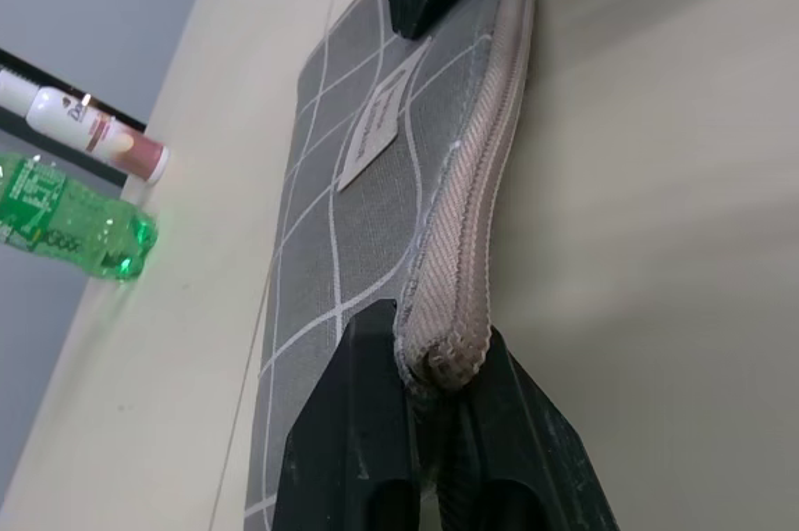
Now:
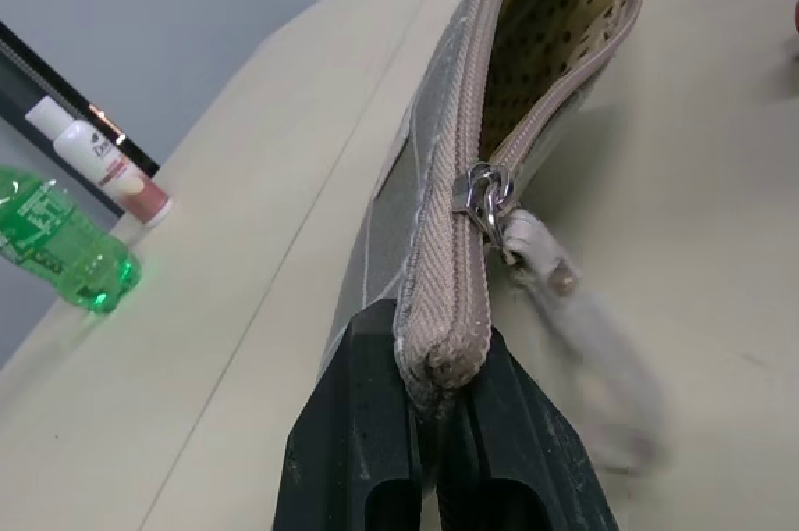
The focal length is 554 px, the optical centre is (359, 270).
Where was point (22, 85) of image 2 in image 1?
out of view
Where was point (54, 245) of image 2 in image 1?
[60, 221]
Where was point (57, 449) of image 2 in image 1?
[126, 420]
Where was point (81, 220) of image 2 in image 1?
[79, 189]
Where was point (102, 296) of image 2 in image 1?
[126, 262]
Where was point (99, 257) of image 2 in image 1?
[109, 222]
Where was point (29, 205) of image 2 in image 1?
[20, 185]
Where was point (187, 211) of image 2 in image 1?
[185, 154]
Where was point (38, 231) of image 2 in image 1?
[38, 210]
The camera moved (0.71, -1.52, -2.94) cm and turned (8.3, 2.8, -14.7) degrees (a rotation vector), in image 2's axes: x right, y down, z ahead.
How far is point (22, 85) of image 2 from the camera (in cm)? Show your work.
In image 1: out of view, so can't triangulate
Estimated depth: about 82.7 cm
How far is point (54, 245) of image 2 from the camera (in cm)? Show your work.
In image 1: (60, 221)
Lens distortion: small
With the camera's turn undone = (60, 221) rotated by (-8.3, -2.8, 14.7) degrees = (41, 221)
Disparity in y = 221 - 245 = -24 px
Pixels from centre = 221 - 270 = -49 px
Depth = (focal length * move down - pixels from centre * move ahead) / disparity = (554 * (-1.52) - (-49) * (-2.94)) / (-24) = (-842.08 - 144.06) / (-24) = -986.14 / (-24) = 41.1 cm
